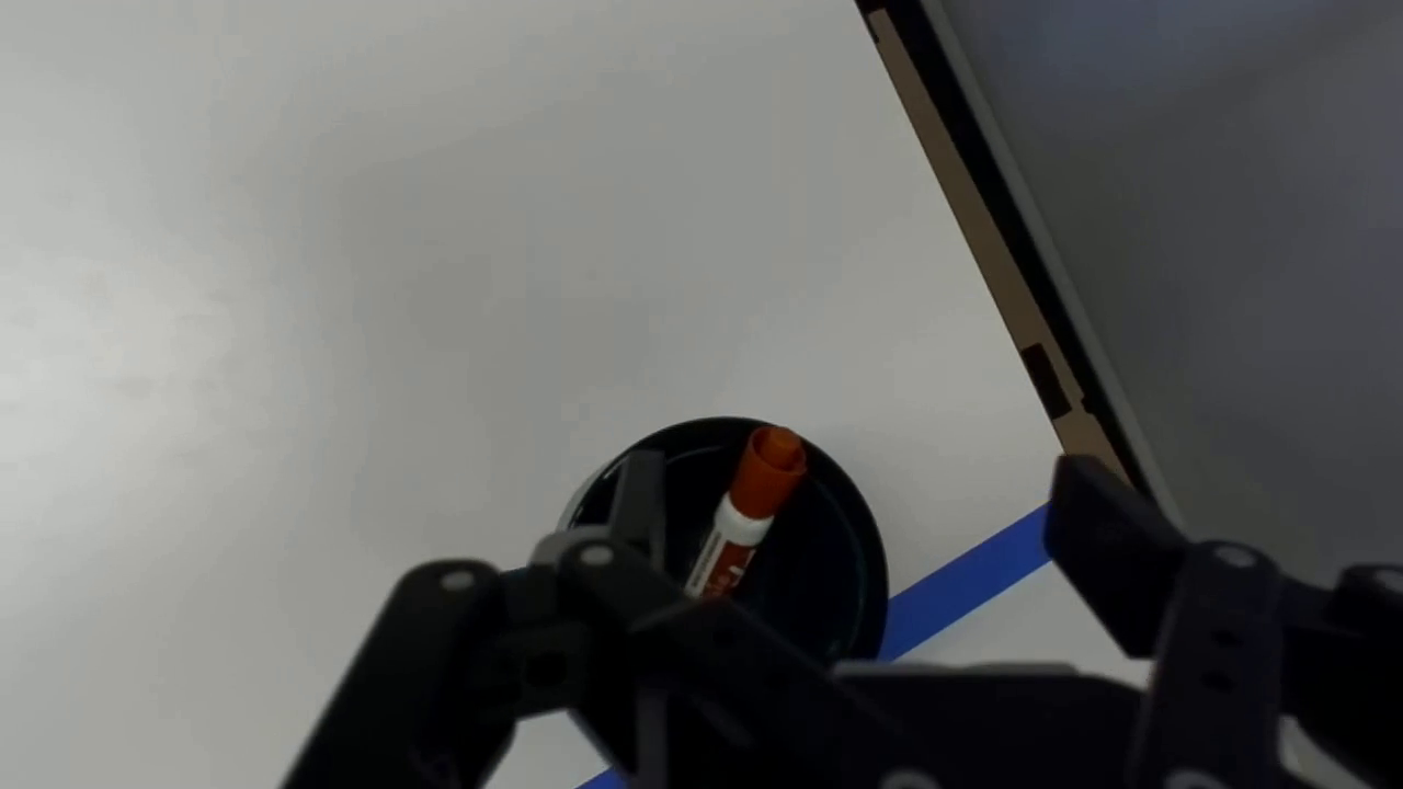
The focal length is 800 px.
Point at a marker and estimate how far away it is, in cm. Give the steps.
Pixel: (772, 469)
Endpoints: (720, 504), (769, 525)
Apparent size = sqrt((769 - 720)^2 + (525 - 504)^2) = 53 px
Physical size ≈ 1.6 cm
Distance from the camera = focal length * physical size / apparent size = 800 * 1.6 / 53 = 24.2 cm
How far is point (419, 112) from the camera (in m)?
0.318
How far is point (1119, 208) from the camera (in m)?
1.063
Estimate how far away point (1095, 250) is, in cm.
112.9
